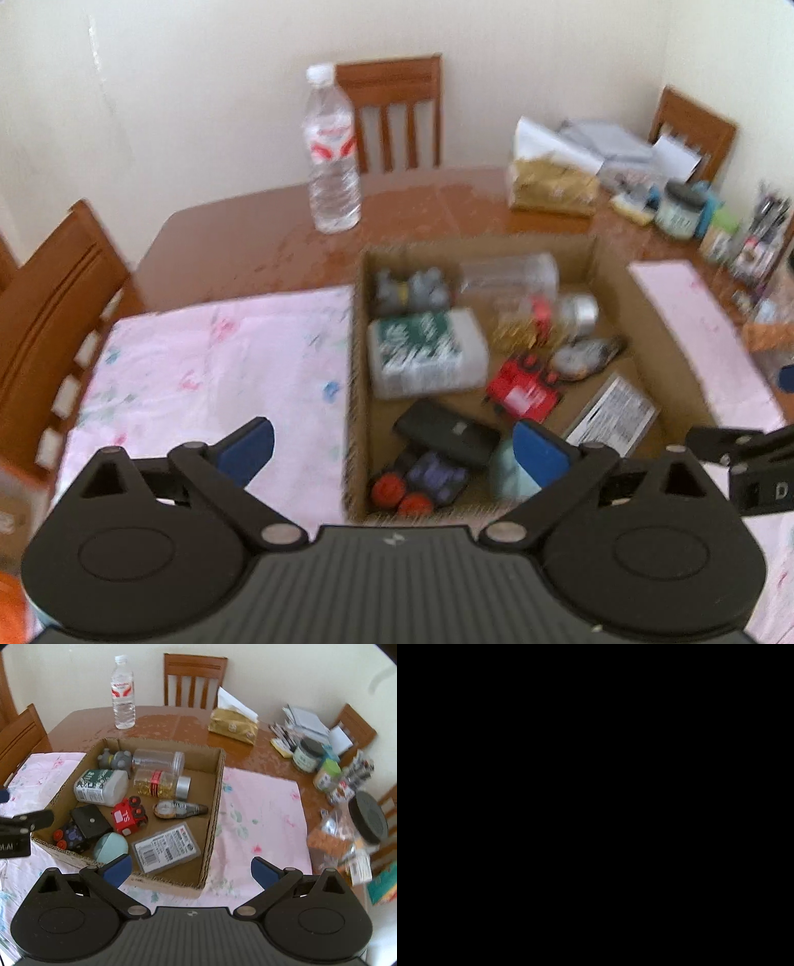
measured depth of the black case at <446, 437> ... 24.1 cm.
depth to pixel <104, 294> ... 44.8 cm.
further back: pixel <181, 182> or pixel <259, 199> ... Pixel <181, 182>.
